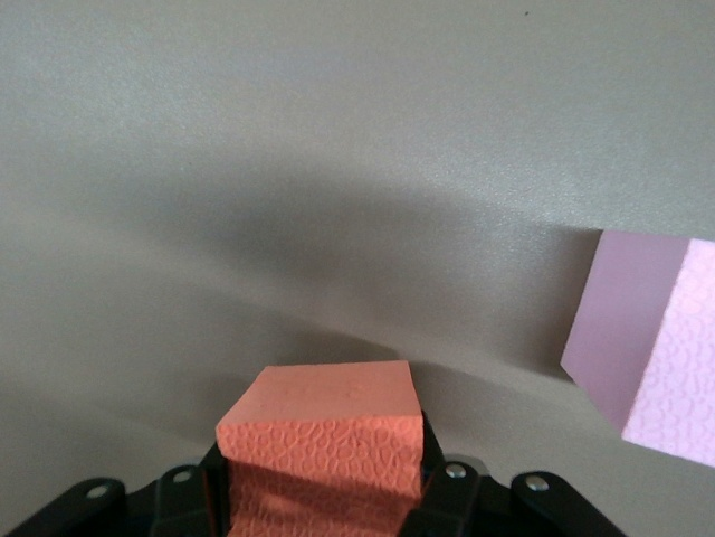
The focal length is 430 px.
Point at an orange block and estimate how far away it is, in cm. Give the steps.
Pixel: (321, 441)
Edges: (224, 456), (421, 447)
Apparent span = √((421 - 224)² + (456 - 447)²) = 197 px
Actual span ≈ 5.7 cm
Depth = focal length × actual span / apparent span = 430 × 5.7 / 197 = 12.4 cm
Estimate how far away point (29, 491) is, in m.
0.23
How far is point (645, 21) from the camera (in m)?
0.16
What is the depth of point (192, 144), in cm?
19.1
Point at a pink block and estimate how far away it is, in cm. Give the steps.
Pixel: (639, 352)
Edges: (638, 234), (638, 443)
Apparent span = 443 - 234 = 209 px
Actual span ≈ 6.6 cm
Depth = focal length × actual span / apparent span = 430 × 6.6 / 209 = 13.6 cm
